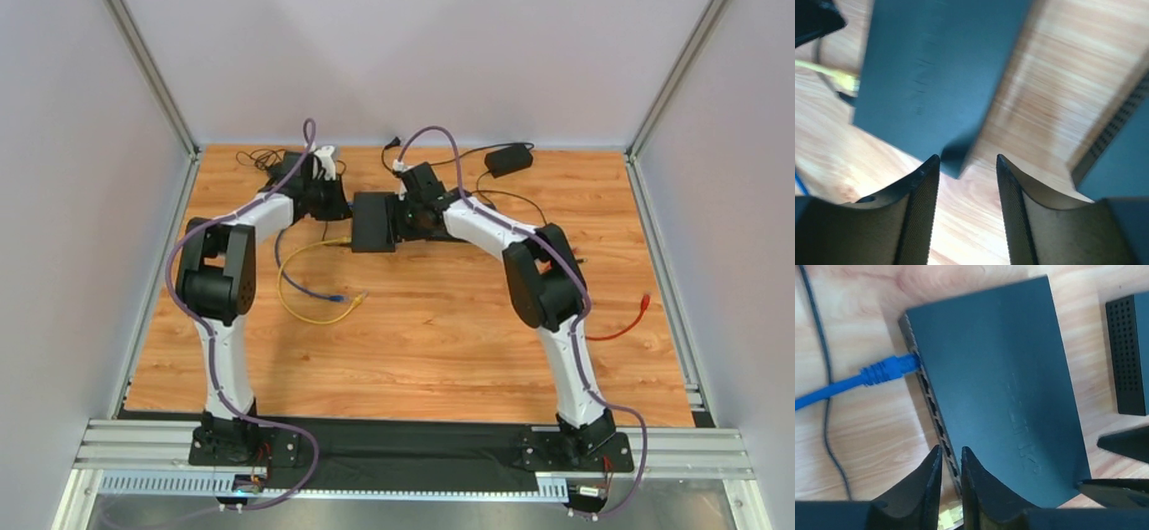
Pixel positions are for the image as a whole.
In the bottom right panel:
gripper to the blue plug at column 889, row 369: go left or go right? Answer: left
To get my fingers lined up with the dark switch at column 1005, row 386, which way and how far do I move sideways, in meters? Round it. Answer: right: 0.03
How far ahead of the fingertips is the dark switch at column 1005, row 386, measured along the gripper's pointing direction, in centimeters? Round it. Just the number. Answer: 5
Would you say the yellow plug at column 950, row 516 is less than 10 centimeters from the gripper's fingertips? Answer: yes
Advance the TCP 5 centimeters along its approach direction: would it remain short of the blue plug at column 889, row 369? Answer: no
